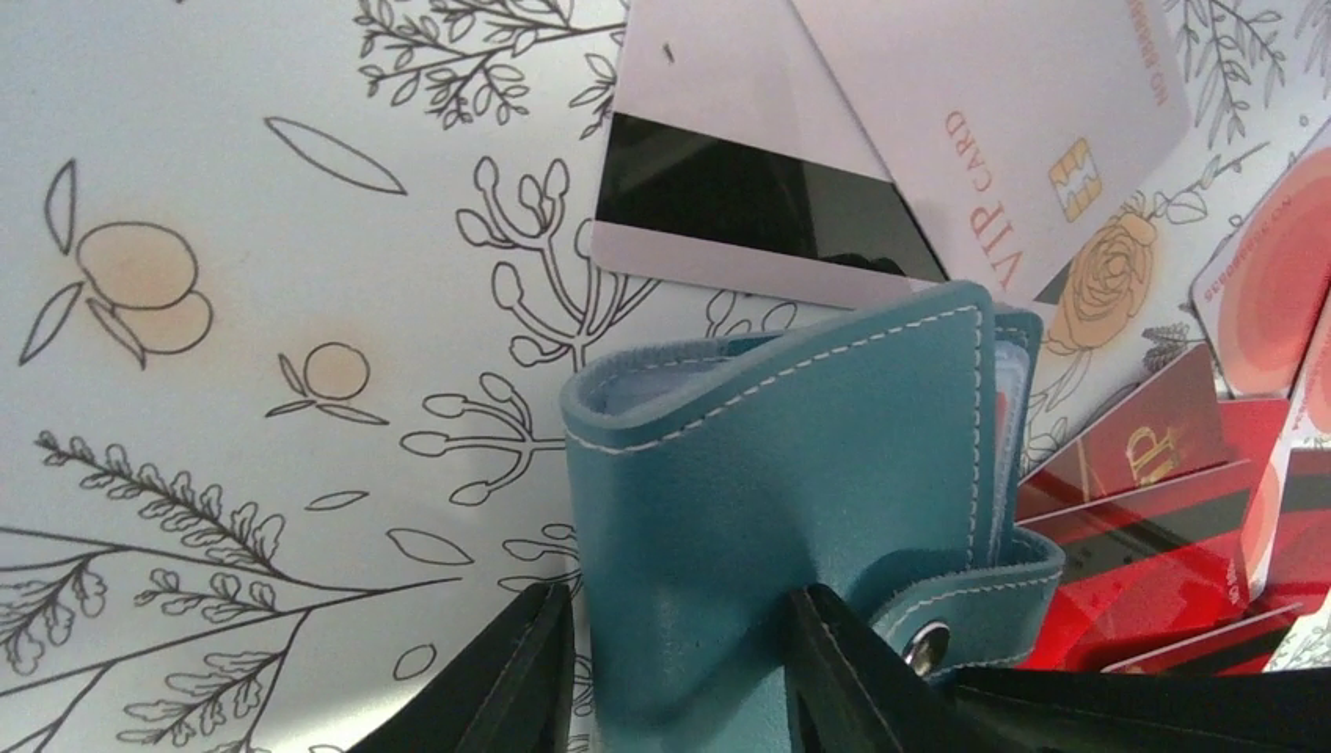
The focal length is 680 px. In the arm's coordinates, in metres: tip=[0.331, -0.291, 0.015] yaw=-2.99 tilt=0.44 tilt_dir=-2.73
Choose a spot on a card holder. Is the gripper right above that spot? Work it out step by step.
Card holder: pixel (784, 455)
Where the gripper would land: (681, 620)
Error right in the image ~ 0.009 m
Error up in the image ~ 0.028 m
Image right, in the arm's axes = (cos(yaw), sin(yaw)) = (cos(-2.99), sin(-2.99)) = (-0.989, -0.151)
Image up, in the arm's axes = (-sin(yaw), cos(yaw)) = (0.151, -0.989)
Move = error right * image right + error up * image up = 0.009 * (-0.989, -0.151) + 0.028 * (0.151, -0.989) = (-0.005, -0.029) m
New position = tip + move = (0.331, -0.291) + (-0.005, -0.029) = (0.326, -0.320) m
Distance to move = sqrt((-0.005)**2 + (-0.029)**2) = 0.029 m
Lined up (within 0.02 m)? 0.029 >= 0.02, so no
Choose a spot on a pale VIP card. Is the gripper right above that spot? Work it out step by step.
Pale VIP card: pixel (1019, 101)
Where the gripper would land: (681, 620)
Error right in the image ~ 0.060 m
Error up in the image ~ 0.068 m
Image right, in the arm's axes = (cos(yaw), sin(yaw)) = (cos(-2.99), sin(-2.99)) = (-0.989, -0.151)
Image up, in the arm's axes = (-sin(yaw), cos(yaw)) = (0.151, -0.989)
Move = error right * image right + error up * image up = 0.060 * (-0.989, -0.151) + 0.068 * (0.151, -0.989) = (-0.049, -0.076) m
New position = tip + move = (0.331, -0.291) + (-0.049, -0.076) = (0.282, -0.367) m
Distance to move = sqrt((-0.049)**2 + (-0.076)**2) = 0.090 m
Lined up (within 0.02 m)? 0.090 >= 0.02, so no
